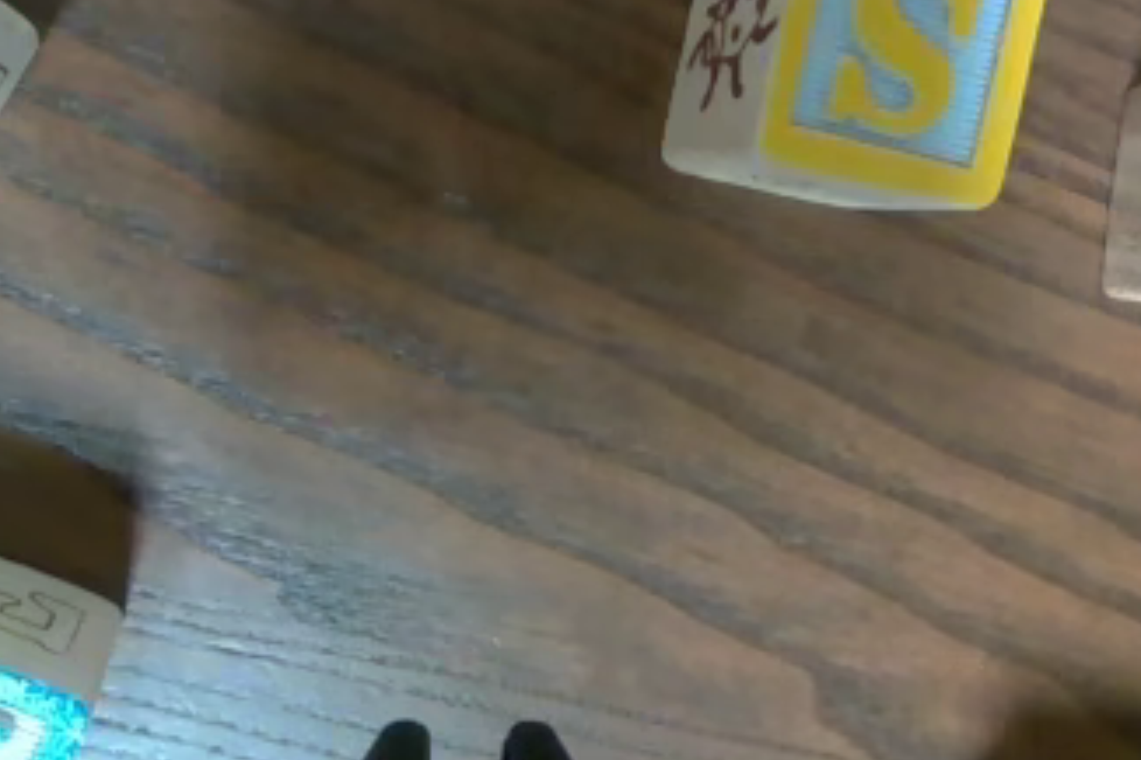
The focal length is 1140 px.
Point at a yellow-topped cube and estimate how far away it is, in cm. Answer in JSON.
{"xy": [869, 1], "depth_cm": 12.2}
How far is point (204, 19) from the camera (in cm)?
13.9
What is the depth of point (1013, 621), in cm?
17.0
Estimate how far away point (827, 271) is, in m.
0.157
